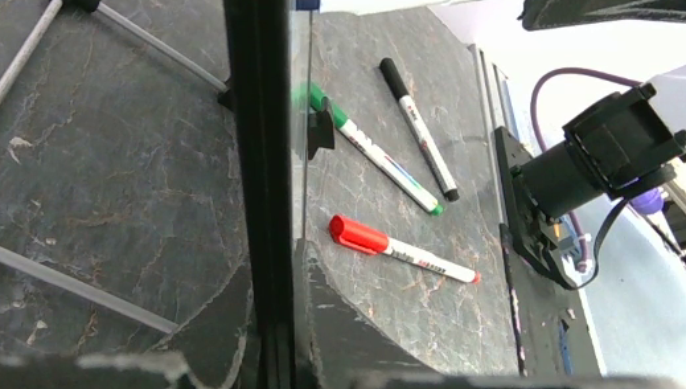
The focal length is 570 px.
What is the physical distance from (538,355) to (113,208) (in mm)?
336

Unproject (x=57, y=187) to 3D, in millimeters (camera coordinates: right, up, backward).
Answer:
(-109, 3, -209)

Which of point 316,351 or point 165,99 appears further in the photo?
point 165,99

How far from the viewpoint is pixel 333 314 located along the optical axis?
9.7 centimetres

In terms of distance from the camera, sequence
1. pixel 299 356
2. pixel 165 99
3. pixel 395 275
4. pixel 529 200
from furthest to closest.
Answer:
pixel 529 200 > pixel 395 275 > pixel 165 99 > pixel 299 356

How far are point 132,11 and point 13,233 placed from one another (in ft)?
0.516

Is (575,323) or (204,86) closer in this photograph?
(204,86)

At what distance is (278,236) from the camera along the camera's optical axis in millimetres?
70

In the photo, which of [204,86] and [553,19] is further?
[204,86]

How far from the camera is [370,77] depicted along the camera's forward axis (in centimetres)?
48.6

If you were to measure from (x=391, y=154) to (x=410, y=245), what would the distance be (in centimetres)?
9.4

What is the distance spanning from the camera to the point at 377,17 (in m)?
0.579

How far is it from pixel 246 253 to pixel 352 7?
0.569 feet

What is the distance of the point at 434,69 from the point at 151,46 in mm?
390

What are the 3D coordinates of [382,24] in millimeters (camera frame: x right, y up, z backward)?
(39, 171, -578)

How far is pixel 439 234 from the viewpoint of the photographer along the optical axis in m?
0.424

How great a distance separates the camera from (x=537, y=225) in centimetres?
55.3

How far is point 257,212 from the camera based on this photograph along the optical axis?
0.218ft

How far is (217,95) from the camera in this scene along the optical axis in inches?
12.33

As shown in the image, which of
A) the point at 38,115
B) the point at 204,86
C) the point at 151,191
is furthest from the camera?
the point at 204,86

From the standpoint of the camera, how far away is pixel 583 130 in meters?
0.530

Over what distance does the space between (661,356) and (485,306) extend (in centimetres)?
34.9

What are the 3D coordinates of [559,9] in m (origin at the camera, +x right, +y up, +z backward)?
(0.048, 0.041, -0.131)
